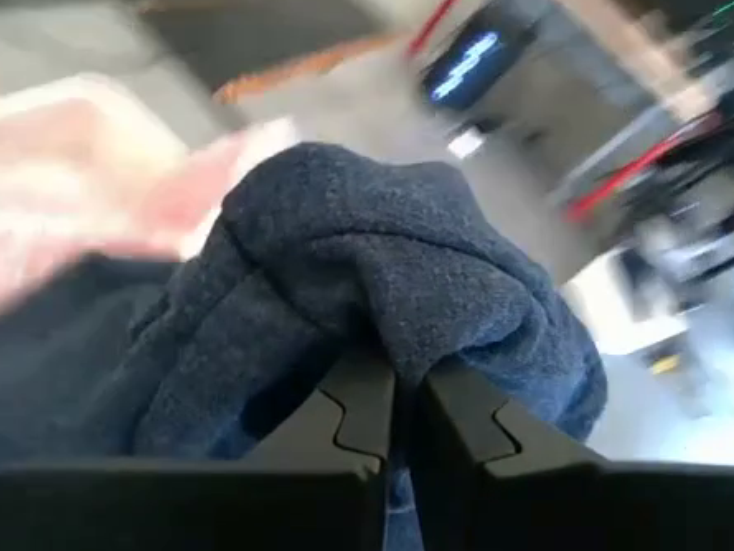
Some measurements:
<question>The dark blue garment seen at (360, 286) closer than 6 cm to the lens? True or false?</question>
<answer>false</answer>
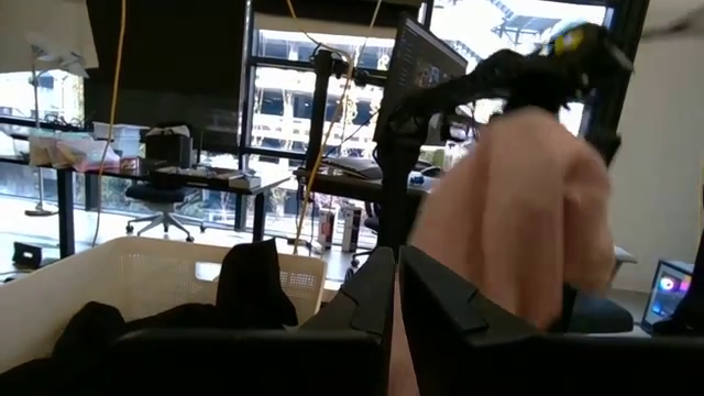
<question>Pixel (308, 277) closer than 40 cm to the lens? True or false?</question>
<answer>false</answer>
